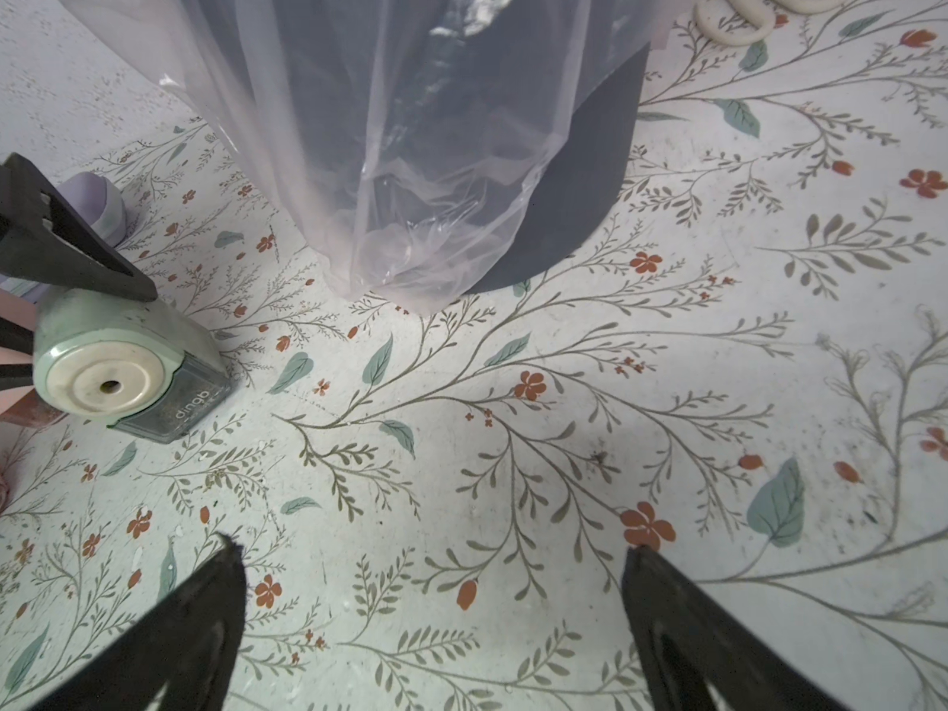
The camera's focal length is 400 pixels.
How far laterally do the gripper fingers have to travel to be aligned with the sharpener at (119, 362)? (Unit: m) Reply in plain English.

Lining my fingers up with the sharpener at (119, 362) takes a sideways move of 0.167 metres to the left.

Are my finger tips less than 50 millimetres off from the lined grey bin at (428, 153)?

nope

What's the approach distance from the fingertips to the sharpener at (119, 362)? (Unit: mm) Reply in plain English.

The along-axis distance from the fingertips to the sharpener at (119, 362) works out to 117 millimetres.

